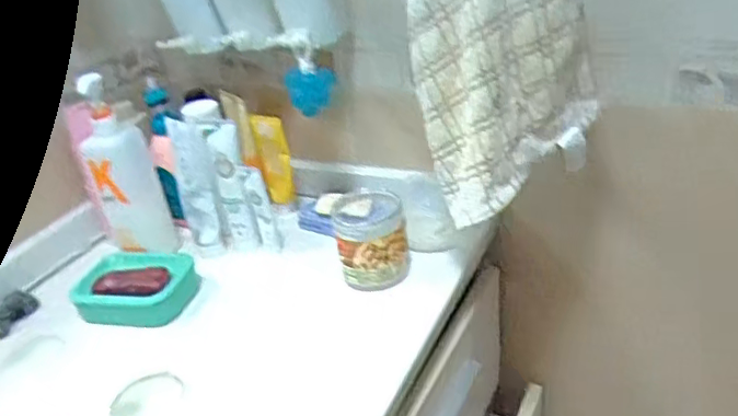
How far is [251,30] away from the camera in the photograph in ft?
2.680

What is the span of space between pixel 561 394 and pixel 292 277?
1.611ft

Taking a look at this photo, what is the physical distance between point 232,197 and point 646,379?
684mm

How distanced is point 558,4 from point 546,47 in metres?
0.040

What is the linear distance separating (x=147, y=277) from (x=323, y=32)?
1.179 feet

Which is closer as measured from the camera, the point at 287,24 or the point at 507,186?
the point at 507,186

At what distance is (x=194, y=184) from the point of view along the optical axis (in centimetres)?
82.8

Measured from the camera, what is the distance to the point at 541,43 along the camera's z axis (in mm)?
586

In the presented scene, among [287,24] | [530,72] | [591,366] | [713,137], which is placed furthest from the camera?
[591,366]

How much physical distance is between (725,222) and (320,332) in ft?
1.722

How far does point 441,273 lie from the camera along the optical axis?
31.92 inches

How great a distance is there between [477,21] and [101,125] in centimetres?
46.9

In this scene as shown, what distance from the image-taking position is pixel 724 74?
680 millimetres

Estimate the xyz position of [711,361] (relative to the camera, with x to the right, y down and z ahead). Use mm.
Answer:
(508, 228, 987)

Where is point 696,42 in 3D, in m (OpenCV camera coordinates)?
(0.307, -0.156, 0.623)

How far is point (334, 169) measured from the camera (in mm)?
914

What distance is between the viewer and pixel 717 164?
74.8cm

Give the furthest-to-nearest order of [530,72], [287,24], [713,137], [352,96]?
[352,96], [287,24], [713,137], [530,72]

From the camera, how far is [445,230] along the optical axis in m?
0.776

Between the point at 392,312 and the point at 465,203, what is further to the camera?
the point at 392,312

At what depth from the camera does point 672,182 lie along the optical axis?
2.566ft

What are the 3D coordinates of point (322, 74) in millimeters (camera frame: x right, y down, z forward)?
(-52, -148, 738)

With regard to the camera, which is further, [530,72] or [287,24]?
[287,24]
